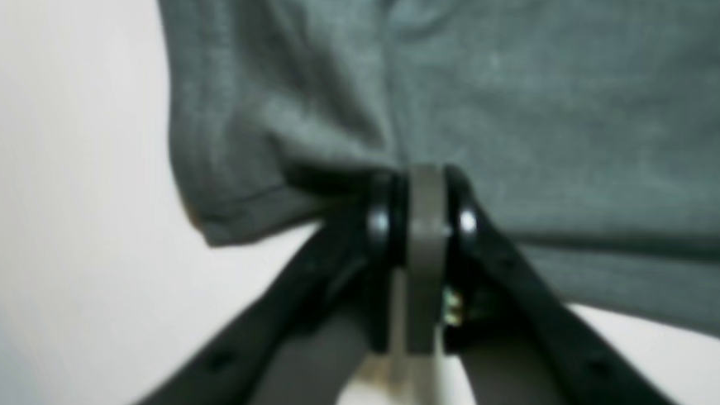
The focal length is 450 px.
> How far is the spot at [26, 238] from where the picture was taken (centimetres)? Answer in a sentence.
Along the camera's viewing axis, the spot at [26, 238] is 14.0 centimetres out.
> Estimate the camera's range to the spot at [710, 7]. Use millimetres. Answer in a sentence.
In this image, the depth of the spot at [710, 7] is roughly 134 millimetres.
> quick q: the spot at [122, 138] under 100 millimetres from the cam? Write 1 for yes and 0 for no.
0
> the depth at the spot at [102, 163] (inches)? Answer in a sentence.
The range from the camera to the spot at [102, 163] is 5.3 inches.
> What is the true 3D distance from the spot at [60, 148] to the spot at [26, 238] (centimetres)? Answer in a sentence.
The actual distance between the spot at [60, 148] and the spot at [26, 238] is close to 2.8 centimetres.
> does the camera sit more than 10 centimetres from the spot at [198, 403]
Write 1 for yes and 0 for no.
0
